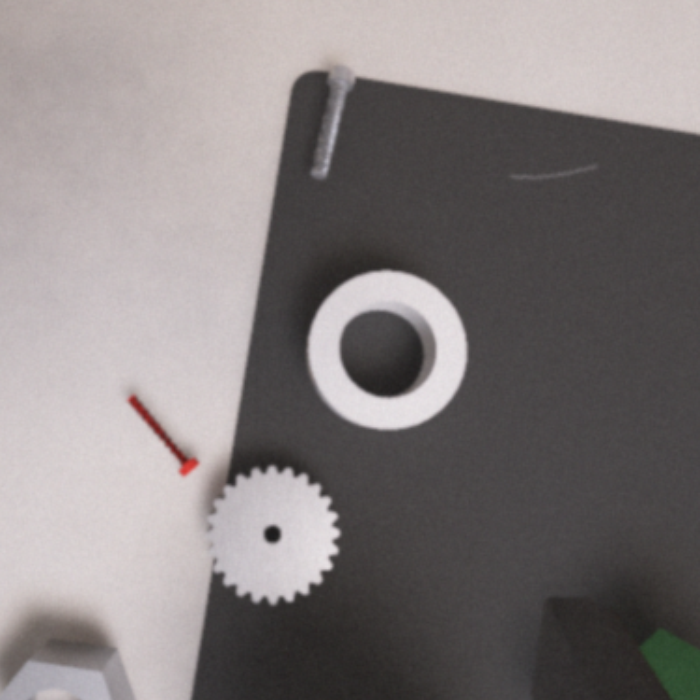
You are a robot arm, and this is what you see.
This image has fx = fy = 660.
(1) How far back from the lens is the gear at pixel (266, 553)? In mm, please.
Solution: 210
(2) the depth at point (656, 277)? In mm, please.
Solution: 245
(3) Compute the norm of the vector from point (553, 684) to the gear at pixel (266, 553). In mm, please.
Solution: 128
